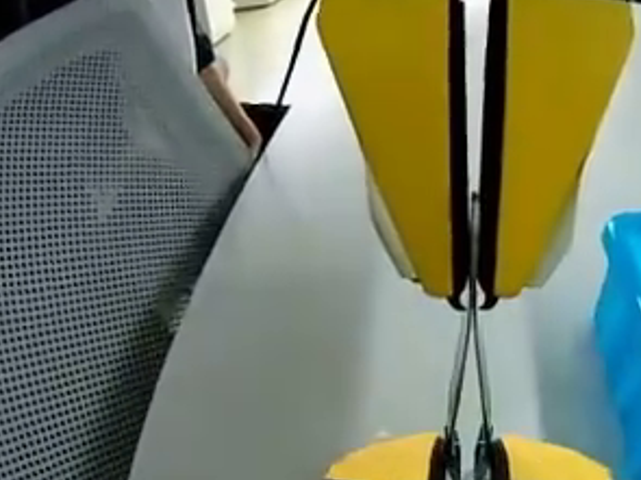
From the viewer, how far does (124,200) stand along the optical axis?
0.799 feet

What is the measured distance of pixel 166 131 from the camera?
27.3 centimetres

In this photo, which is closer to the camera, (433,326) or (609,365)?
(609,365)

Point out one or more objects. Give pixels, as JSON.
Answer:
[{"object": "tweezers", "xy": [466, 374]}]

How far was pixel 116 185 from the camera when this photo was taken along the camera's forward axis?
240 mm

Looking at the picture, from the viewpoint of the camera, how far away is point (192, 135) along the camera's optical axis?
288mm

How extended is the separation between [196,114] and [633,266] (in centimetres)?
26.6

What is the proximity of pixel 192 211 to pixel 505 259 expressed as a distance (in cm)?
24.7

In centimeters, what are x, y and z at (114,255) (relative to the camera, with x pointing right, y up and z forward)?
(-11.4, -0.8, 23.1)

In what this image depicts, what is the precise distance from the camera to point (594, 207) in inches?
8.74

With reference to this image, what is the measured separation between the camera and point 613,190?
0.229 m

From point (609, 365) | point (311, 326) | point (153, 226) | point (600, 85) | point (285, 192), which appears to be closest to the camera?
point (600, 85)

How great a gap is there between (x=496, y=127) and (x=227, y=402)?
163 millimetres

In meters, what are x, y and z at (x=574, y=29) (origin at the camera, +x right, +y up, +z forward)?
(0.034, 0.031, 0.053)

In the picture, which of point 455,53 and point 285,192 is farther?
point 285,192

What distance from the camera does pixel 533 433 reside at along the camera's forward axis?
0.143 meters

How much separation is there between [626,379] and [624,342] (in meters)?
0.013

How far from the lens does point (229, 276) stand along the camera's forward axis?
0.781 feet
